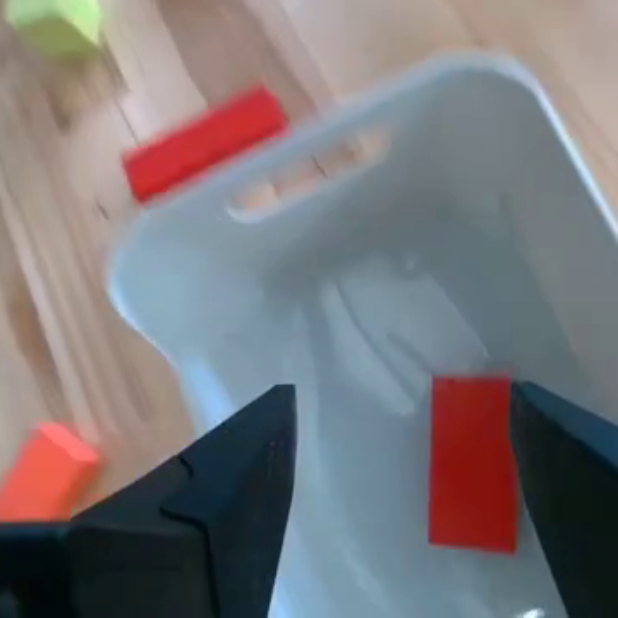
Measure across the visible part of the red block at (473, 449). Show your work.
Real span ~ 6.1 cm
Opposite edges: (473, 376), (473, 548)
Apparent span = 548 - 376 = 172 px
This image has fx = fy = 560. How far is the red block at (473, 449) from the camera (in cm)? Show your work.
Depth = focal length * real span / apparent span = 560 * 6.1 / 172 = 19.9 cm
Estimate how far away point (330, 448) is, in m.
0.225
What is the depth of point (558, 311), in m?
0.214
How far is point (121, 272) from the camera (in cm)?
17.0
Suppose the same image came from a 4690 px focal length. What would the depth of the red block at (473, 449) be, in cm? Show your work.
Depth = focal length * real span / apparent span = 4690 * 6.1 / 172 = 166.3 cm
